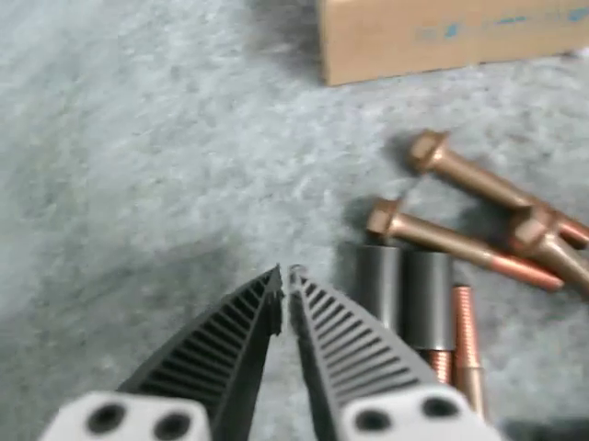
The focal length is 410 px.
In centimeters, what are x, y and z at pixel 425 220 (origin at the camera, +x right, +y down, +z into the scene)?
(5.2, 0.0, 16.4)

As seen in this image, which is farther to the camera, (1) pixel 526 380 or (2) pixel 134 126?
(2) pixel 134 126

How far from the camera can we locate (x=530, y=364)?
151 millimetres

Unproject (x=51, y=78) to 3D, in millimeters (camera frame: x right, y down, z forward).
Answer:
(-116, -68, 198)

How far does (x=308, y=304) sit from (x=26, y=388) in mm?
136

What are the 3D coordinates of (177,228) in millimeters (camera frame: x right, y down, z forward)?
(-50, 3, 175)

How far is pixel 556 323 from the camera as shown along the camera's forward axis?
0.15m

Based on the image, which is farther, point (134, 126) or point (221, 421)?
point (134, 126)

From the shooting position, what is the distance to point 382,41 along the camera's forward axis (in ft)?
0.50

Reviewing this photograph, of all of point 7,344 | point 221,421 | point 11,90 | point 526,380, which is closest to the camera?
point 221,421

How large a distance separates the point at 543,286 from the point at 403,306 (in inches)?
2.08

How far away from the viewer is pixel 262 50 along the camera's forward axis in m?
0.19

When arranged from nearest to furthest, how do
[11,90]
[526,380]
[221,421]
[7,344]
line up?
[221,421], [526,380], [7,344], [11,90]

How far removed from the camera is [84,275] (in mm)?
175

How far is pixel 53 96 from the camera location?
196 mm

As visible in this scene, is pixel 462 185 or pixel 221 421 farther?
pixel 462 185

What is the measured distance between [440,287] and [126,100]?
157mm

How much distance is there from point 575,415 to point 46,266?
0.21m

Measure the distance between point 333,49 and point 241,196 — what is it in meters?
0.07

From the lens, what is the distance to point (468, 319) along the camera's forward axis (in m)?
0.15

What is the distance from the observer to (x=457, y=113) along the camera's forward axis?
0.17m

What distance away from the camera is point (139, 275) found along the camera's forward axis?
6.80 inches

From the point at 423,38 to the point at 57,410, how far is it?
0.662 feet
